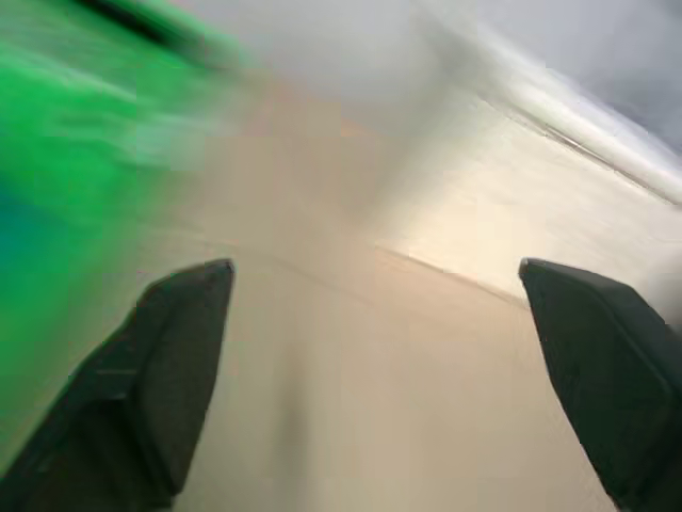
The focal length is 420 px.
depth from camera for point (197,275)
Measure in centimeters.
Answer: 8.4 cm
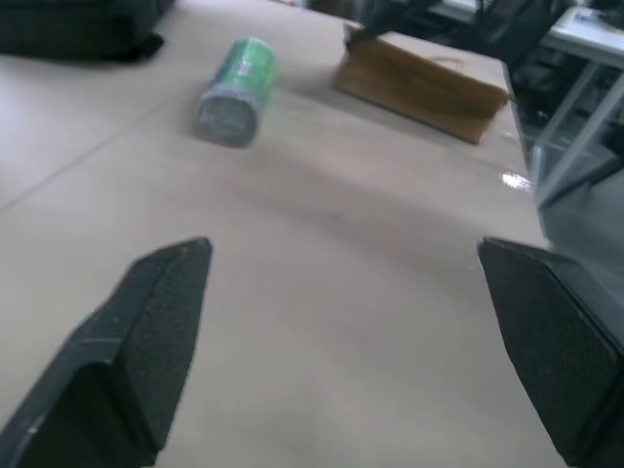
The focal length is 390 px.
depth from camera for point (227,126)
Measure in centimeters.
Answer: 27.3 cm
